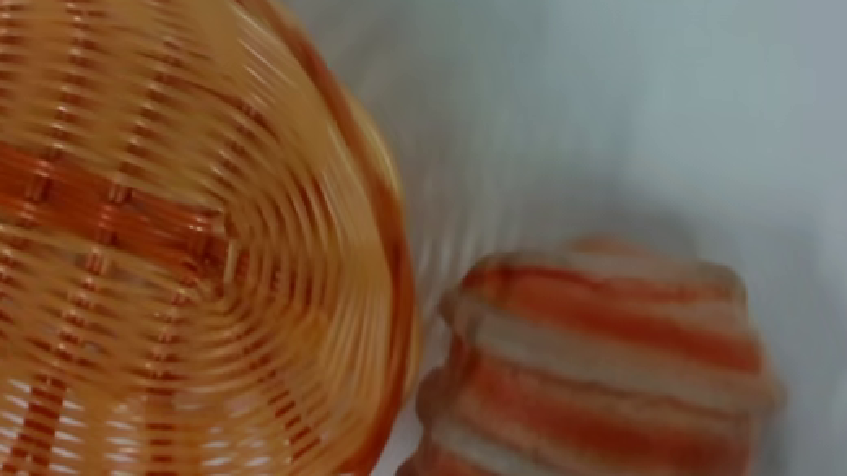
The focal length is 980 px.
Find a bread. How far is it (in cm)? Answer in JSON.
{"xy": [600, 384], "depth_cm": 16.8}
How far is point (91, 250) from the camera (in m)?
0.23
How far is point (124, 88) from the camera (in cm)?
22.4
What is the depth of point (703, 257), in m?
0.19
